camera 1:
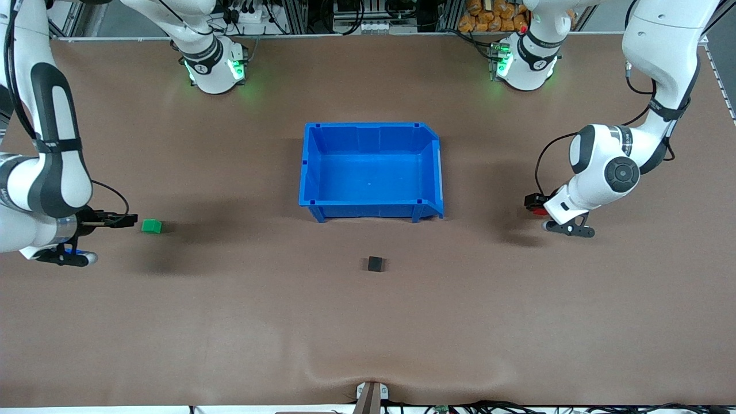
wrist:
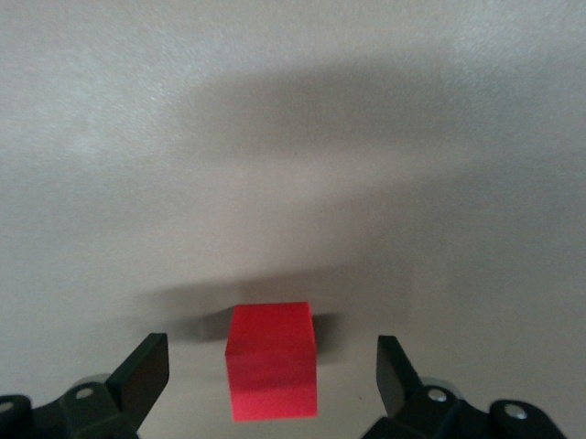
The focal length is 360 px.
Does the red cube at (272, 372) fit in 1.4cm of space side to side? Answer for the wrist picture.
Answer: no
